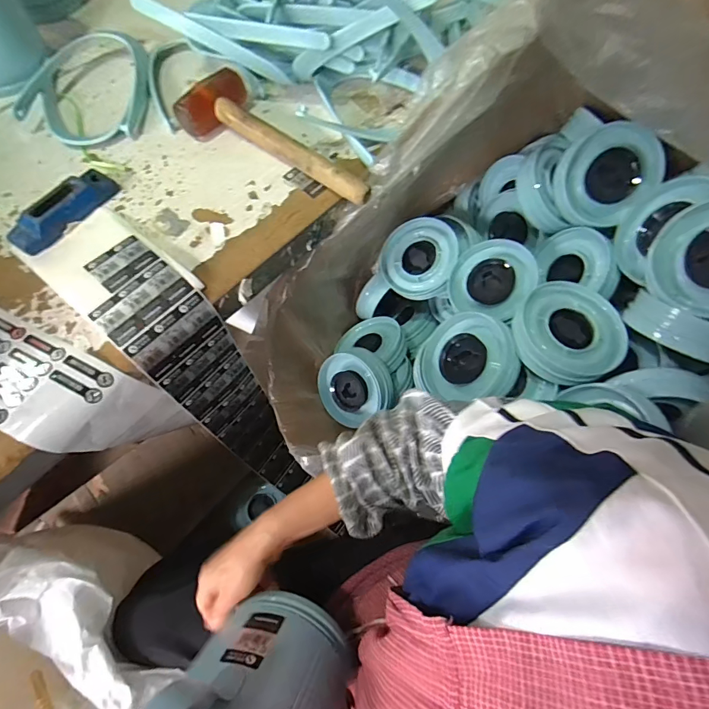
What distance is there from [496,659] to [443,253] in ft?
2.030

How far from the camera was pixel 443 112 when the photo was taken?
47.7 cm

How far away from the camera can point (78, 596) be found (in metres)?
0.428

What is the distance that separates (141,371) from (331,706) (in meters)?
0.361

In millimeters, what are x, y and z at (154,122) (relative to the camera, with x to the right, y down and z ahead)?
(-280, -322, 596)

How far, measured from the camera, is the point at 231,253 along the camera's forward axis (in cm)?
48.5

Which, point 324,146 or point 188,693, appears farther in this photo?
point 324,146

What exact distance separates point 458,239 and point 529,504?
61.1cm

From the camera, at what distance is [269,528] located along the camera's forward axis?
362 millimetres

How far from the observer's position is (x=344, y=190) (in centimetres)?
50.6

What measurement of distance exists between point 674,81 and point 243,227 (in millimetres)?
501

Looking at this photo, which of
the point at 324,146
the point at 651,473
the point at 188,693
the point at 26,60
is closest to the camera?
the point at 651,473

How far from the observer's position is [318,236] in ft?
1.797

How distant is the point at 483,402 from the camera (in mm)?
309

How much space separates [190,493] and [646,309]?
912 millimetres

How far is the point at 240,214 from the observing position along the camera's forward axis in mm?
511

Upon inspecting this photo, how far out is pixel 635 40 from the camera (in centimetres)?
44.7

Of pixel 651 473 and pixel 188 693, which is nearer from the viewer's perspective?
pixel 651 473

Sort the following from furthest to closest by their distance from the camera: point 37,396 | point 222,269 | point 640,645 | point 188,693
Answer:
point 222,269
point 37,396
point 188,693
point 640,645

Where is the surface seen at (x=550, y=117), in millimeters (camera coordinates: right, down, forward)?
(321, -382, 689)

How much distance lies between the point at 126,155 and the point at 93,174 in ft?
0.192

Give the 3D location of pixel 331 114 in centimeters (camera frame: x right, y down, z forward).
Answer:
(-3.1, -33.2, 59.4)

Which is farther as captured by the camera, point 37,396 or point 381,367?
point 381,367
